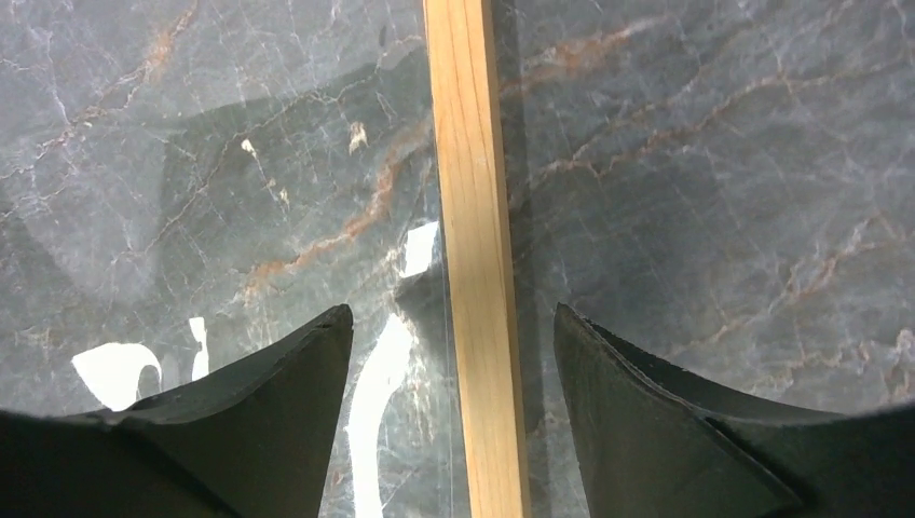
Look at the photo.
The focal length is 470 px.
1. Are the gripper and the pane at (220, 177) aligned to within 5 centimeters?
No
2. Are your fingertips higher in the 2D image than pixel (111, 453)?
Yes.
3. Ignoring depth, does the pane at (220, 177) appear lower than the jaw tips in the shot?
No.
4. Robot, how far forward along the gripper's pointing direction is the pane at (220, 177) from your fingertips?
It's 6.2 centimeters.
